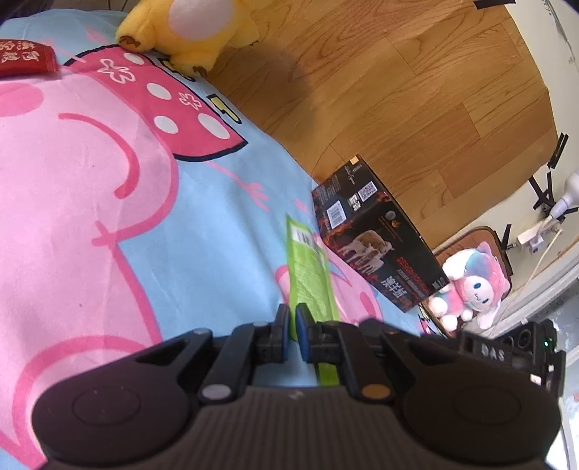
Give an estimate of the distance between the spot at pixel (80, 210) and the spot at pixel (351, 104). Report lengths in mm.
426mm
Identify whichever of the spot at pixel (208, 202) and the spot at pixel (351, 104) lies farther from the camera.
The spot at pixel (351, 104)
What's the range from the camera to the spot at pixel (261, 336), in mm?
103mm
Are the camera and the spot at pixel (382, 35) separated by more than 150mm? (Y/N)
Y
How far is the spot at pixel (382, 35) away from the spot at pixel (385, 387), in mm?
470mm
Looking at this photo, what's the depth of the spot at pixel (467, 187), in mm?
472mm
